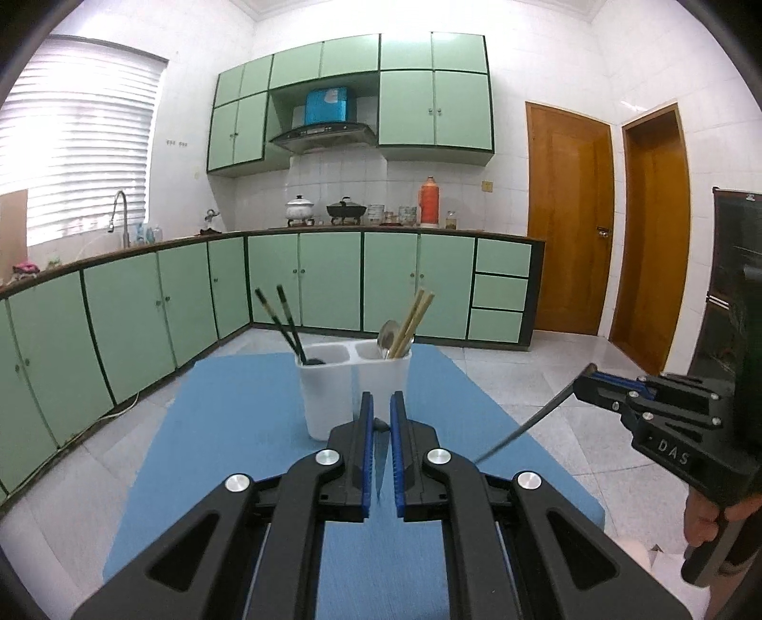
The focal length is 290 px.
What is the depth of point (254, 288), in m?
2.12
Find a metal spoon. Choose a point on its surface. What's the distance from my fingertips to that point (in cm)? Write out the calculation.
Where the fingertips would meet: pixel (381, 401), depth: about 13.1 cm
Metal spoon: pixel (387, 325), depth: about 42.0 cm
Ahead = object depth - fingertip depth = 42.0 - 13.1 = 28.9 cm
Right of the fingertips: about 0.9 cm
Down from the fingertips: about -3.3 cm
Total distance = sqrt(ahead^2 + right^2 + down^2) = sqrt(28.9^2 + 0.9^2 + (-3.3)^2) = 29.1 cm
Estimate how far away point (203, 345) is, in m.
1.64
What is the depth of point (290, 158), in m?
2.23
